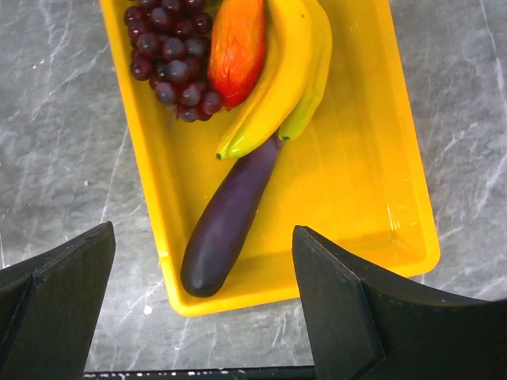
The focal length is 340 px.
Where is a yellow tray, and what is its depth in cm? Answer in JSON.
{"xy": [347, 189], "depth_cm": 36.1}
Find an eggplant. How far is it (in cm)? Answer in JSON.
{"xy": [221, 229], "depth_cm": 32.6}
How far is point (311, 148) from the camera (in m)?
0.362
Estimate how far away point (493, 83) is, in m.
0.344
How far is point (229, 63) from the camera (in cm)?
30.7
